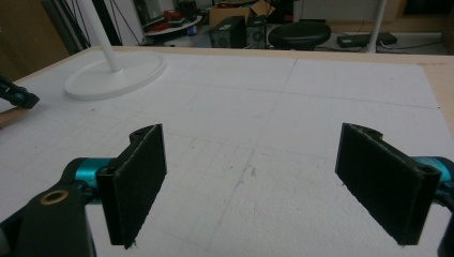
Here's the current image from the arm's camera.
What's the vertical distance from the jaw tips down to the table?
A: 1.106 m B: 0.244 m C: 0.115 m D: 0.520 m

C: 0.115 m

